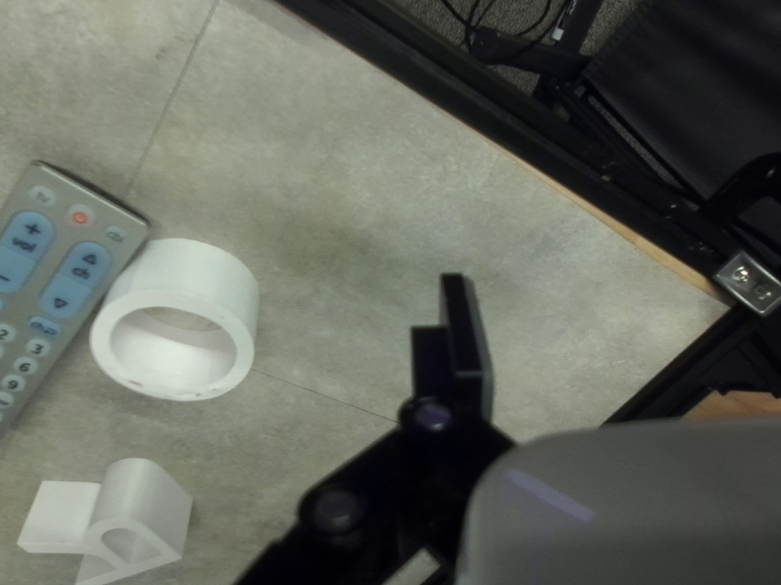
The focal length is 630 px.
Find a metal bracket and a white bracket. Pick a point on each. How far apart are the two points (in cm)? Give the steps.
Metal bracket: at (743, 276), depth ≈ 32.1 cm
White bracket: at (117, 521), depth ≈ 32.5 cm
Offset across the image ≈ 34.6 cm
Depth offset = 32.5 − 32.1 = 0.4 cm
Distance = √(offset across the image² + depth offset²) = √(34.6² + 0.4²) = 34.6 cm
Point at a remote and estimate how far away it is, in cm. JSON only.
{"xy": [63, 239], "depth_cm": 24.8}
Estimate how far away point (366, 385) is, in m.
0.34
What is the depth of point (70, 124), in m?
0.24
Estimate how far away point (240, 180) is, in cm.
26.3
